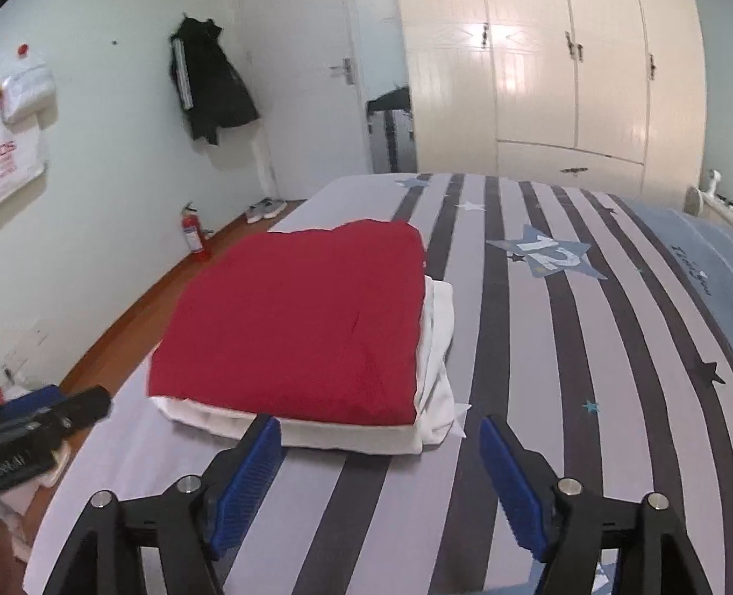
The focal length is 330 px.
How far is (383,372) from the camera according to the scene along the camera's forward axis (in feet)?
0.760

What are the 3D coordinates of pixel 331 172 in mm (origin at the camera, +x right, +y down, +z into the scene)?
(-264, -941, 2353)

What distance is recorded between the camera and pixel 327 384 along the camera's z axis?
0.774ft

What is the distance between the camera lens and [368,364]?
0.238 meters

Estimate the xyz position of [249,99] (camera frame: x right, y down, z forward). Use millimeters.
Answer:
(-857, -1463, 1998)

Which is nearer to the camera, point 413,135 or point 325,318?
point 325,318

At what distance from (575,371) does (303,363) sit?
0.296m

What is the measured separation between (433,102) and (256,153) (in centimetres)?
162.6

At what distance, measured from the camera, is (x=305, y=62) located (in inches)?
74.14

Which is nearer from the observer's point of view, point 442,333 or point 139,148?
point 442,333

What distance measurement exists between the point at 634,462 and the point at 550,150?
150.0 cm

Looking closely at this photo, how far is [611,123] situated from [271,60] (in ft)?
7.287

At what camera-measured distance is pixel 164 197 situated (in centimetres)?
166.7

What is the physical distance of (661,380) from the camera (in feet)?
0.888

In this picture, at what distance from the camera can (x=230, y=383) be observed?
0.257 meters

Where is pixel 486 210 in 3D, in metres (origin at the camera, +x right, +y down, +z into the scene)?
(0.269, -0.200, 0.698)

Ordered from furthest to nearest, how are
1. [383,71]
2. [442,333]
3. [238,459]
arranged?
[383,71] → [442,333] → [238,459]

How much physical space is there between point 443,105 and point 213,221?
164.5 cm

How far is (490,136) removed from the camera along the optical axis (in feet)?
4.431

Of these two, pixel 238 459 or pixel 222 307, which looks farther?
pixel 222 307

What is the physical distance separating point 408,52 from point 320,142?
113.2 centimetres

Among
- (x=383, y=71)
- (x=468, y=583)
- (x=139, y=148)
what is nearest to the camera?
(x=468, y=583)

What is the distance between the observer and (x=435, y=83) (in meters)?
1.287
